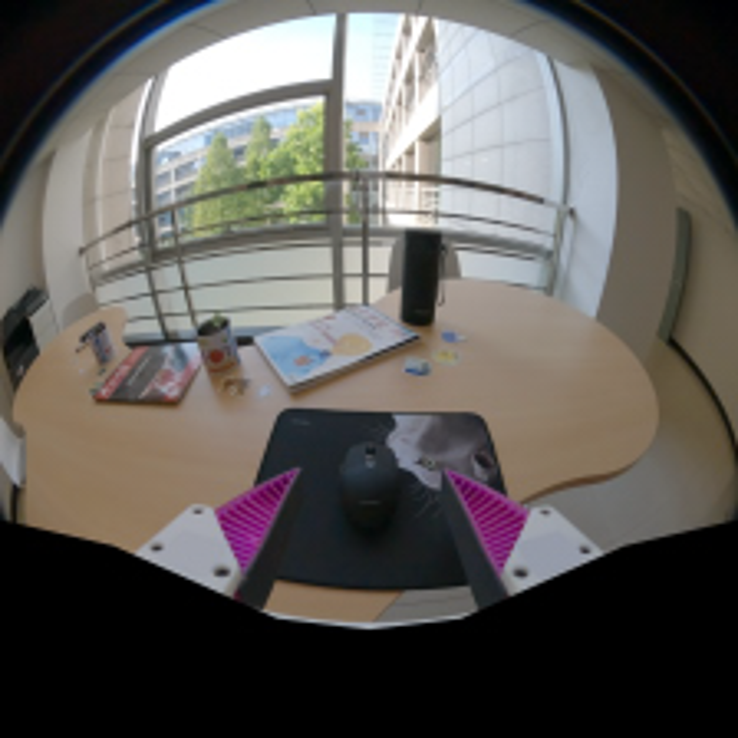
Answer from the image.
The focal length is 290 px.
Query: How much jaw opening does the mouse at (370, 476) require?
Result: 0.056 meters
